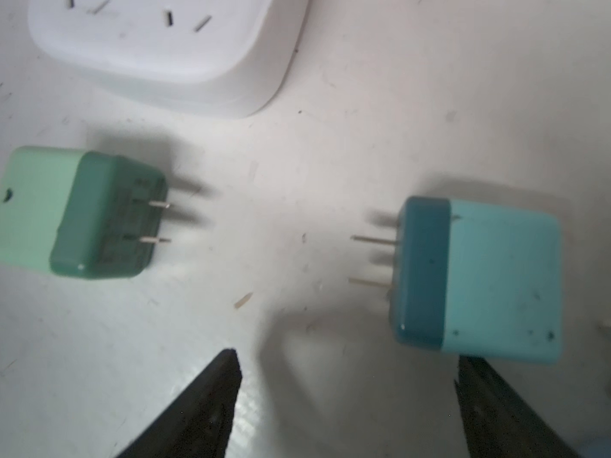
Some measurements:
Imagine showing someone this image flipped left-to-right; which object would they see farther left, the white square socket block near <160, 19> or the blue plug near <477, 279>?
the blue plug
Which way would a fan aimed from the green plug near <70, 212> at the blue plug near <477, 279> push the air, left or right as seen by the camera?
right
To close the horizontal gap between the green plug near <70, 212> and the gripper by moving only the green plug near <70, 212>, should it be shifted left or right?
right
